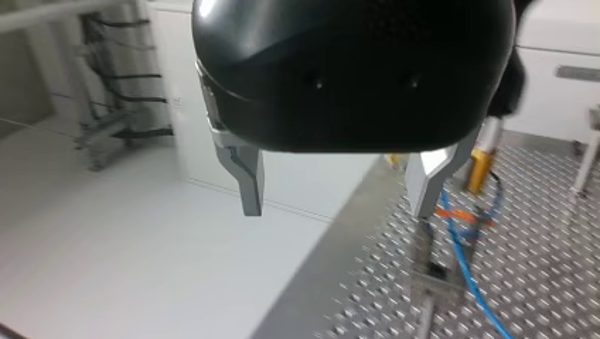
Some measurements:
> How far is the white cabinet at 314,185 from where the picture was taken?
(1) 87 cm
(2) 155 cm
2
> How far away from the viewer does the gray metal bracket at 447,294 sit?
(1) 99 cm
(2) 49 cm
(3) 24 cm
3
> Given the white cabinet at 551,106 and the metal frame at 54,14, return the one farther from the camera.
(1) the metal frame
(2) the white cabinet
1
